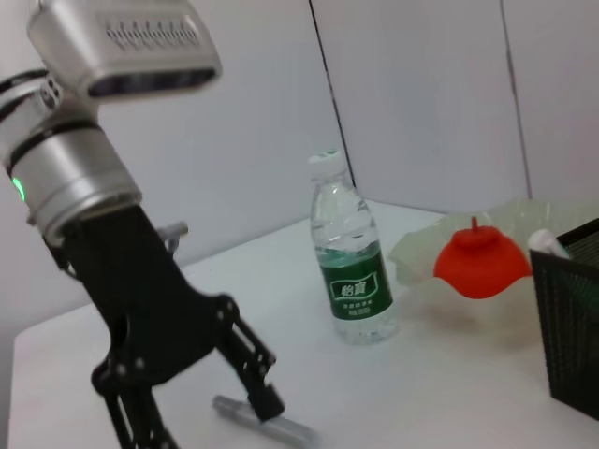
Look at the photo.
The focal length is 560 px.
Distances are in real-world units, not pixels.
Input: Between pixel (x=308, y=184) and pixel (x=268, y=23), what's the distance?
Output: roughly 28.0 centimetres
Input: Tell me how far into the scene pixel (x=308, y=125) sits, measured from the camera.
Output: The depth is 100.6 centimetres.
Input: Estimate how far pixel (x=412, y=214) lies from pixel (x=127, y=115) in the physical scene.
Output: Best guess: 46.2 centimetres.
Input: camera-to-pixel (x=357, y=116) minus camera-to-pixel (x=65, y=202)?
Output: I'd say 66.9 centimetres.
Input: what depth is pixel (x=127, y=115) at
Output: 87.0 centimetres or so.
Input: How far is it from pixel (x=65, y=202) over to pixel (x=357, y=116)?
Output: About 72.4 centimetres apart.
